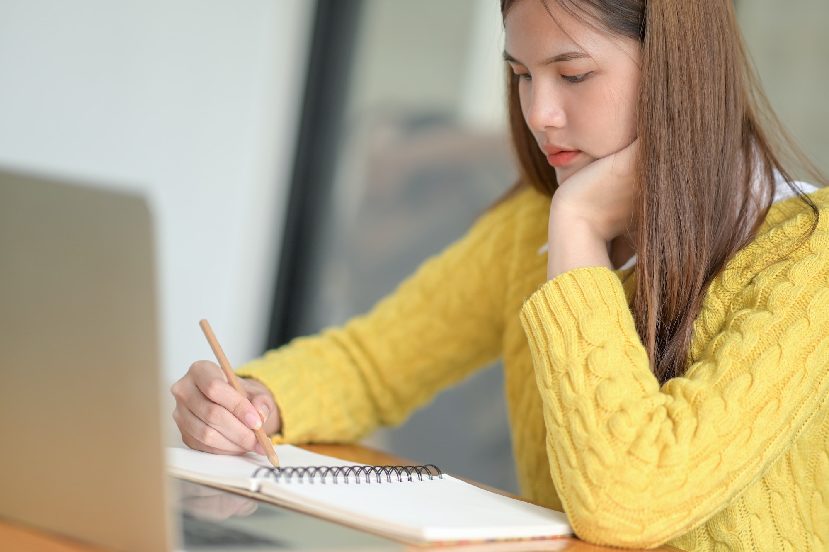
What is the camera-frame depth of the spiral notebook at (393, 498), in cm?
165.0
